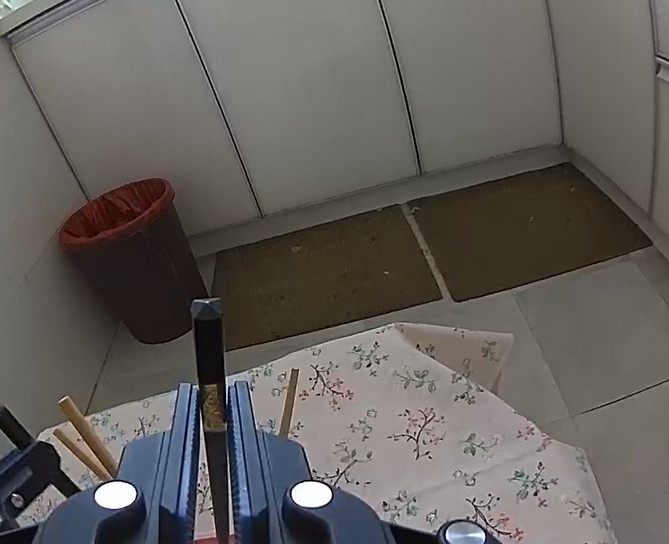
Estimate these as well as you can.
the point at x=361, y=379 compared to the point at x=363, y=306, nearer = point at x=361, y=379
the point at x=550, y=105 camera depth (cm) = 110.2
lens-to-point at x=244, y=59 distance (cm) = 96.9
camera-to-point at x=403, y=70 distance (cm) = 102.4
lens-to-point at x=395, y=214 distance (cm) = 123.1
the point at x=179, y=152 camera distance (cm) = 107.4
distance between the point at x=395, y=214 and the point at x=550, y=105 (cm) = 49.7
